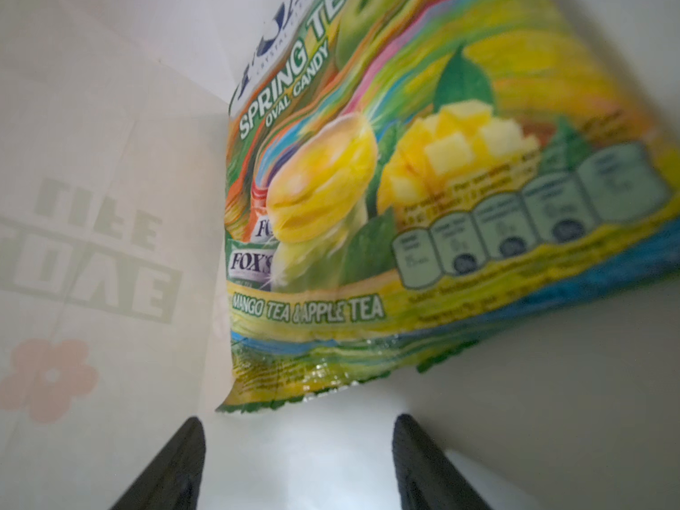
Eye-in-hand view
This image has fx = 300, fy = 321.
How far do I need to slide sideways to line up with the Spring Tea pouch at pixel column 456, row 183, in cm?
3.7cm right
in gripper-cam coordinates, is the Spring Tea pouch at pixel column 456, row 183 an up move or a down move?
Up
Give the along-axis distance from the fingertip plane to the Spring Tea pouch at pixel column 456, row 183. Report lengths in cm.
Roughly 1.0cm
